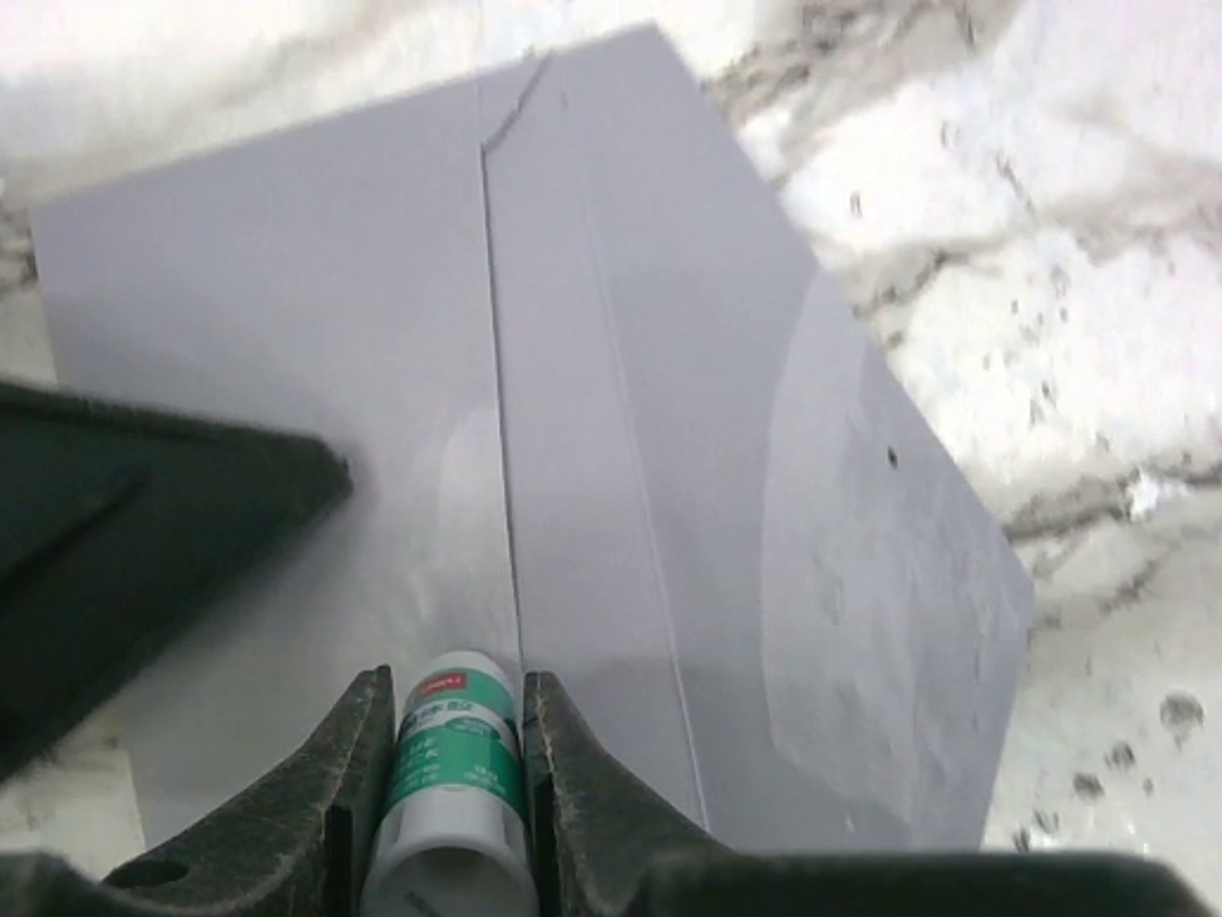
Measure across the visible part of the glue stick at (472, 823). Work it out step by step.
True span ≈ 1.6 cm
Opposite edges: (382, 823), (524, 823)
Span in pixels = 524 − 382 = 142 px
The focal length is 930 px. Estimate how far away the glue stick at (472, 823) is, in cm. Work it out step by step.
Distance = focal length × true span / span in pixels = 930 × 1.6 / 142 = 10.5 cm
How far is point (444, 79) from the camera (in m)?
0.173
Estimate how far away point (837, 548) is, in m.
0.164
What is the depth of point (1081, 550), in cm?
15.8
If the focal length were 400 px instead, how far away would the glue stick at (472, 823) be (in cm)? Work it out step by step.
Distance = focal length × true span / span in pixels = 400 × 1.6 / 142 = 4.5 cm
